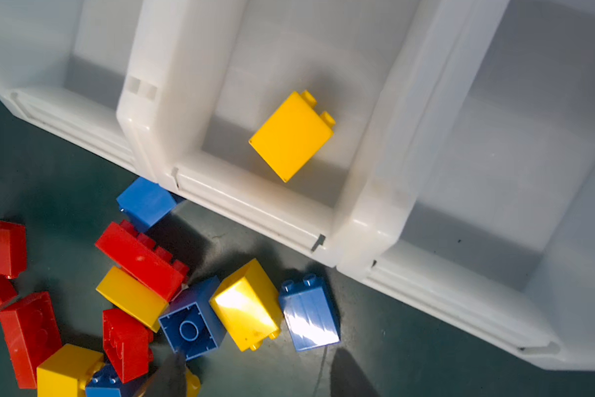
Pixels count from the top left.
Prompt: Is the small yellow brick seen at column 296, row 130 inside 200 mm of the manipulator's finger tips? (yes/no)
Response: yes

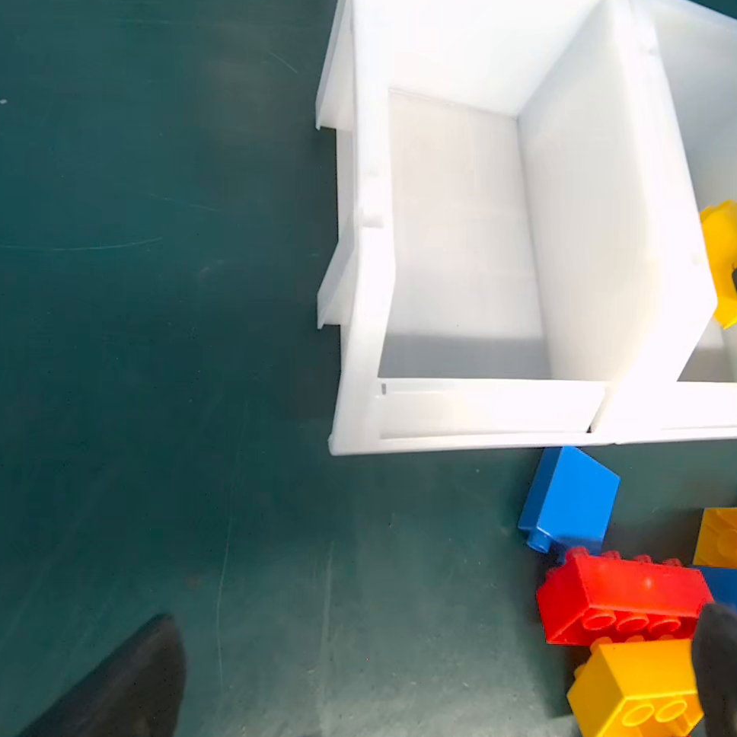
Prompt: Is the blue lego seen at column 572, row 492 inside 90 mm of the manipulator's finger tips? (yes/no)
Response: no

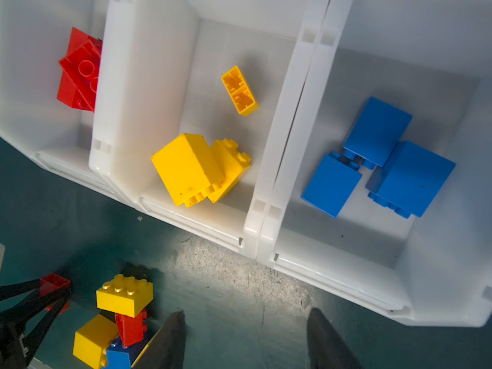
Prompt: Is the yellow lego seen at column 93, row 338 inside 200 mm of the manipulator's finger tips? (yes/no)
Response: no

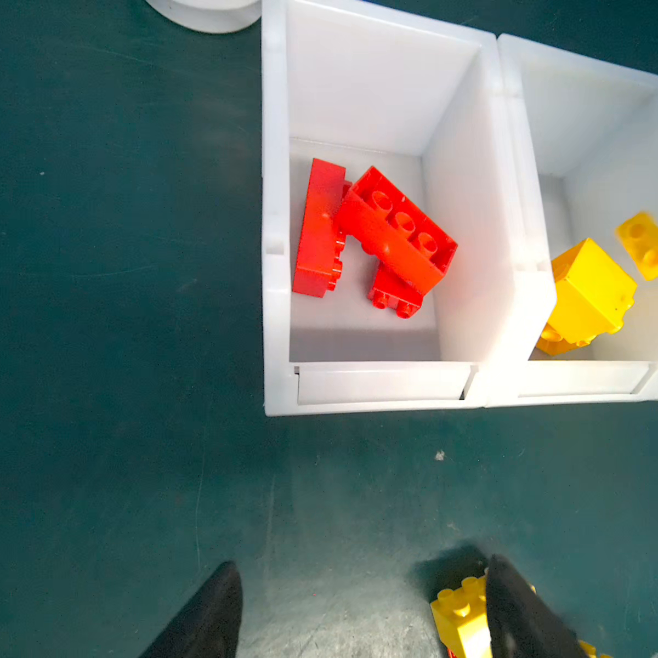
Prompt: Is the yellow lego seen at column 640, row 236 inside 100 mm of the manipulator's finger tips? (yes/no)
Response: no

